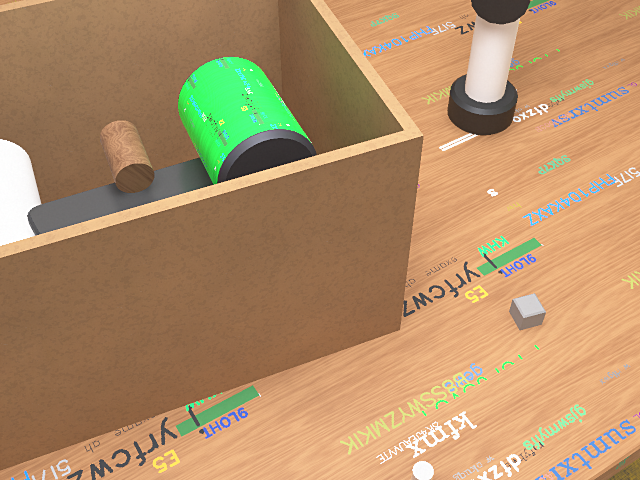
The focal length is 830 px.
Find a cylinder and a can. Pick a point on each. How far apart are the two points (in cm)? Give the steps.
Cylinder: at (126, 156), depth ≈ 59.2 cm
Can: at (239, 120), depth ≈ 56.4 cm
Gap across the image ≈ 8.6 cm
Depth gap = 59.2 - 56.4 = 2.8 cm
Straight-line distance = √(gap across the image² + depth gap²) = √(8.6² + 2.8²) = 9.0 cm
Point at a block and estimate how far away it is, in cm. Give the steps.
Position in the image: (527, 311)
Edges: (523, 296), (531, 326)
Apparent size = √((531 - 523)² + (326 - 296)²) = 31 px
True size ≈ 2.6 cm
Depth = focal length × true size / apparent size = 830 × 2.6 / 31 = 69.6 cm
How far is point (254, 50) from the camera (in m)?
0.754
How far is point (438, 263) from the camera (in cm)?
75.4
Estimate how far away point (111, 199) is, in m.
0.600
